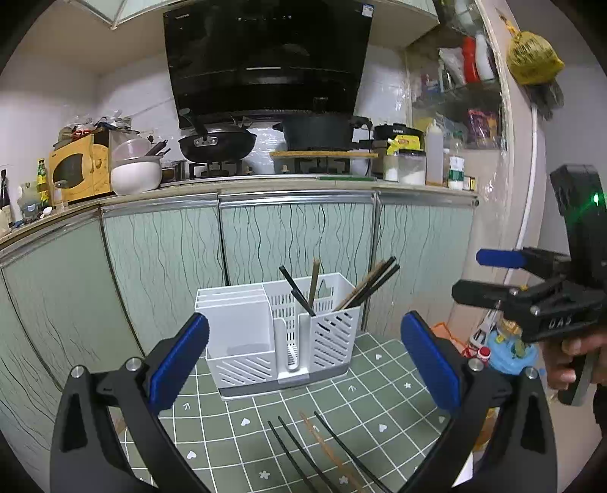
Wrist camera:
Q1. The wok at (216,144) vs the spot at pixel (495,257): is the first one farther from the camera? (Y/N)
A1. Y

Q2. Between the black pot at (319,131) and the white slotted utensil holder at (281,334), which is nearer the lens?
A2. the white slotted utensil holder

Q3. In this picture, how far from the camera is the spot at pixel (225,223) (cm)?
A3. around 63.2 centimetres

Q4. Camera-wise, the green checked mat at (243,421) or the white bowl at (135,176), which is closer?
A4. the green checked mat

